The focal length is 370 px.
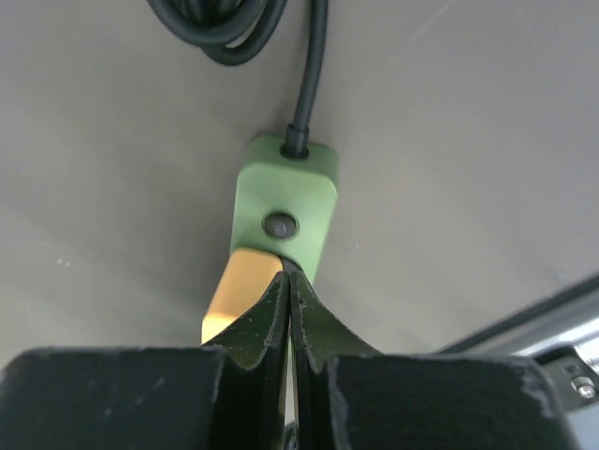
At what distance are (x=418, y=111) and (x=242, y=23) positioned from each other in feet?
0.281

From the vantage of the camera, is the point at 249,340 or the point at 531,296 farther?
the point at 531,296

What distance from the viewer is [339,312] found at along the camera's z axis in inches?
9.90

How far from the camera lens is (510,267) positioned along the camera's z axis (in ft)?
0.717

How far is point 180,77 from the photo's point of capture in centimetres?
16.4

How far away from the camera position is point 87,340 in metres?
0.290

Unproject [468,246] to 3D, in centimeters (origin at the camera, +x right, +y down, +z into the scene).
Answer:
(9.8, 1.0, 21.1)

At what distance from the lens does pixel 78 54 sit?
0.529ft

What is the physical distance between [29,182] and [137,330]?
13.1 centimetres

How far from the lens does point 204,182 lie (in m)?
0.196

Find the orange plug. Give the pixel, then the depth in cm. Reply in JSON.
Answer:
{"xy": [234, 292], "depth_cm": 16.5}

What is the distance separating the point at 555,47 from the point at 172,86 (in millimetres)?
164

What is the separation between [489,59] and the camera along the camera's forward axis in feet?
0.498

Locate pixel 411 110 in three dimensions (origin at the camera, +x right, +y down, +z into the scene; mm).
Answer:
(51, -54, 167)

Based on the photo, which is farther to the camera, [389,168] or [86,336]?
[86,336]

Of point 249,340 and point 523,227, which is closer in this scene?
point 249,340

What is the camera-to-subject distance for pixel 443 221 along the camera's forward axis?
202mm

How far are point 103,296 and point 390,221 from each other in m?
0.203

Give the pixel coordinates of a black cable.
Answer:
[309,76]
